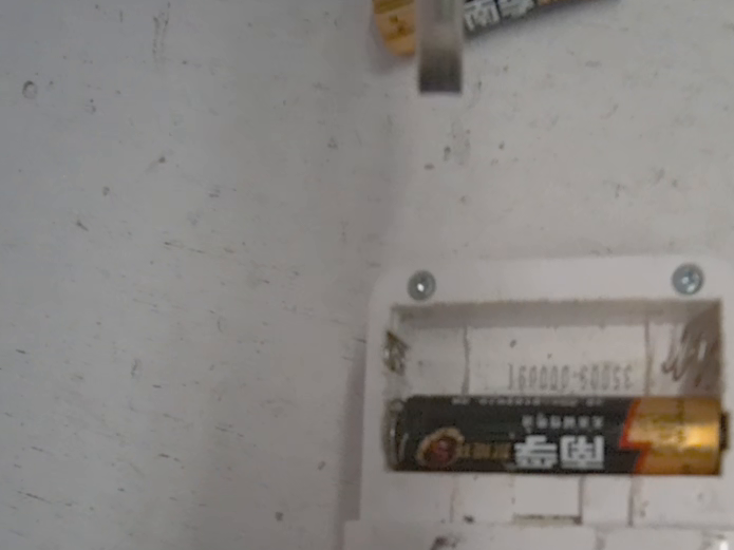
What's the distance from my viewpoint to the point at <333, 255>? It's about 5.3 inches away.
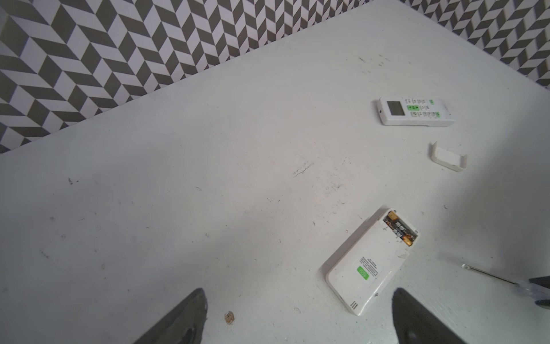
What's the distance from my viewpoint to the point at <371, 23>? It's about 20.7 inches away.
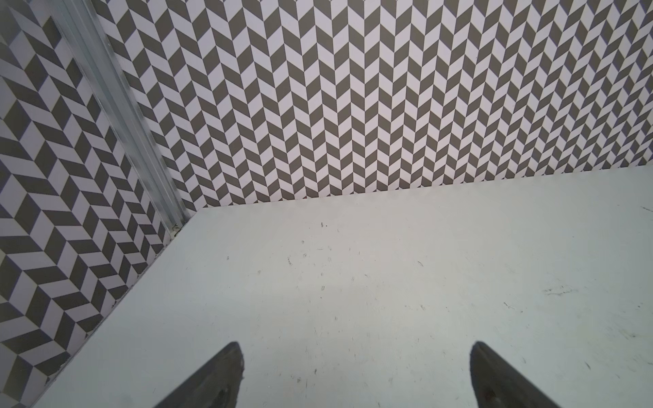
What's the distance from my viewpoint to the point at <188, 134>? It's about 16.3 inches away.
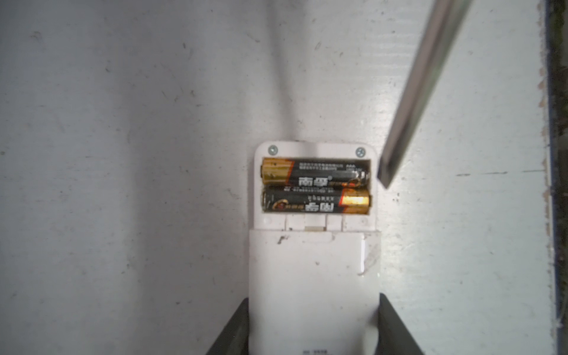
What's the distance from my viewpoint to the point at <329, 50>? It's about 3.7 inches away.
